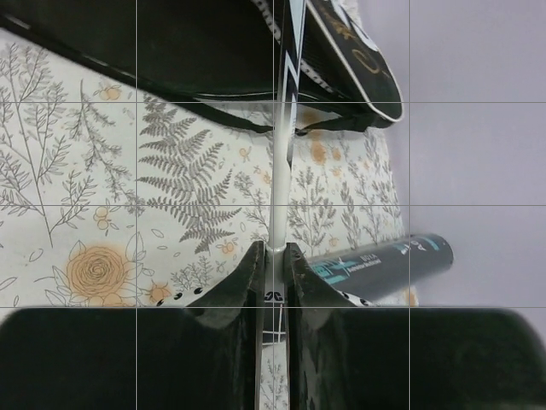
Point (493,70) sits 17.8 inches from the camera.
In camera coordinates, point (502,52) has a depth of 17.4 inches.
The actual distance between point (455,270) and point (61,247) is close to 20.9 inches.
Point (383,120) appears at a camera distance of 15.5 inches.
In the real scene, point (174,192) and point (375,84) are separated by 10.2 inches, point to point.
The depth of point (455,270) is 20.8 inches.
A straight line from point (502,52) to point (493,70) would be 0.9 inches long.
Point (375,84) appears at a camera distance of 15.3 inches.
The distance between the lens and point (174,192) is 12.4 inches.
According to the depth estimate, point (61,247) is 9.9 inches from the camera.
